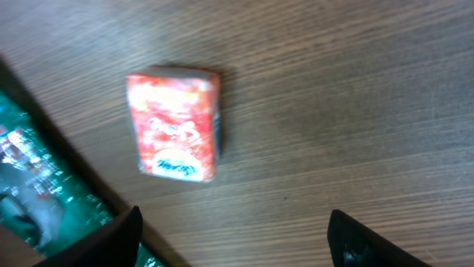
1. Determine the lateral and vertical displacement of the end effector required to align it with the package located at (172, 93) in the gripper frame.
3.8 centimetres left, 3.3 centimetres up.
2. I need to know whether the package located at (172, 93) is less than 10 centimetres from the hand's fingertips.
Yes.
